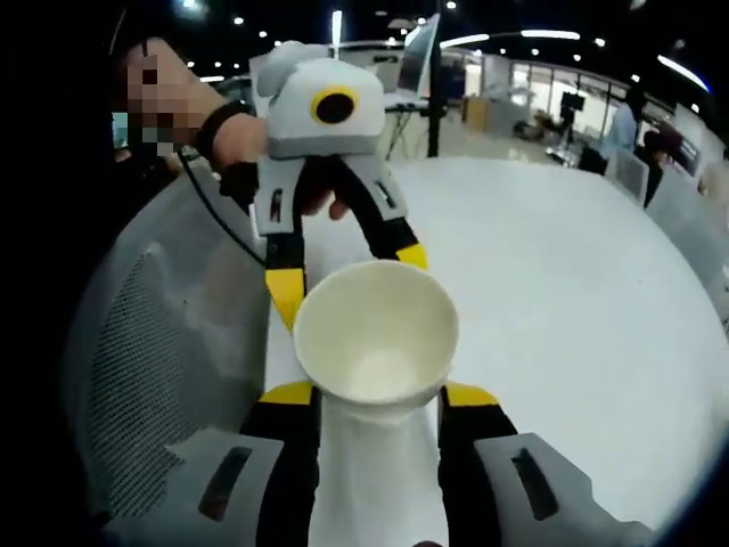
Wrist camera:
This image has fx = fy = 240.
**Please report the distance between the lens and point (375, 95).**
~11.5 cm

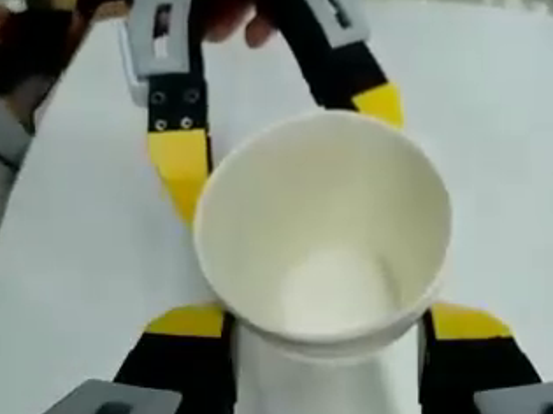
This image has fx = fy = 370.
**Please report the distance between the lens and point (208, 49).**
~44.3 cm

